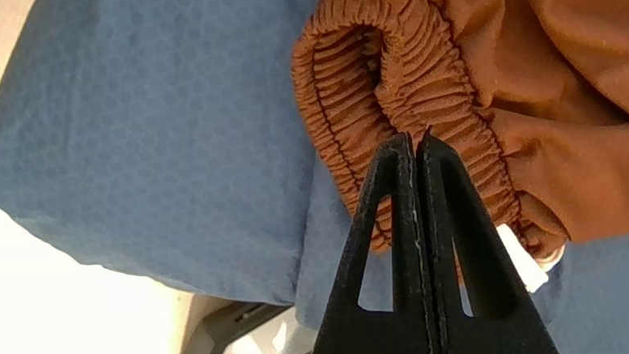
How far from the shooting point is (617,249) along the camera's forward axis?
0.329 m

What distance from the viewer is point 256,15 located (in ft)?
0.770

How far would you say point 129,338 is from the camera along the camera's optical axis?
858mm

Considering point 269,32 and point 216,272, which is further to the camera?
point 216,272

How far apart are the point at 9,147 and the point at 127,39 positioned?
0.243 feet

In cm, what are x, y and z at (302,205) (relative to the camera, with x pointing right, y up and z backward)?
(-0.5, -1.4, -25.9)

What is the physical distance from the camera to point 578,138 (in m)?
0.223

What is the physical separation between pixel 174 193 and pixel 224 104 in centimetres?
5.0

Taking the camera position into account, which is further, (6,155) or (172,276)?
(172,276)

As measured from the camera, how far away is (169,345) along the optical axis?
87.4cm

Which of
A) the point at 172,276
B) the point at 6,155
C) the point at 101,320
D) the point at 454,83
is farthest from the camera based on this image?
the point at 101,320

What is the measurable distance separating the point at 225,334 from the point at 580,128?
535 mm

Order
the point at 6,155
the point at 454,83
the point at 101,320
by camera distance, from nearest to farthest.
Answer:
the point at 454,83 → the point at 6,155 → the point at 101,320

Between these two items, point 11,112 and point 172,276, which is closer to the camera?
point 11,112

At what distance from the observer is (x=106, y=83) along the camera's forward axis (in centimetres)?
23.5

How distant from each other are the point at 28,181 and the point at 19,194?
0.011 m

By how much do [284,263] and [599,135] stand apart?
6.42 inches

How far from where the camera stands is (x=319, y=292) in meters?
0.281

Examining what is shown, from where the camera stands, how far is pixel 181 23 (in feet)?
0.760

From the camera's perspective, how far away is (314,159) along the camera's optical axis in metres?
0.252

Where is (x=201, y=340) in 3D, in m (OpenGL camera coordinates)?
(-0.150, -0.220, -0.736)

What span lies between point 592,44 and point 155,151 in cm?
19.9

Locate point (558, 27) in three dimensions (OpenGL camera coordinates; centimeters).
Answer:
(10.5, 6.4, -21.8)
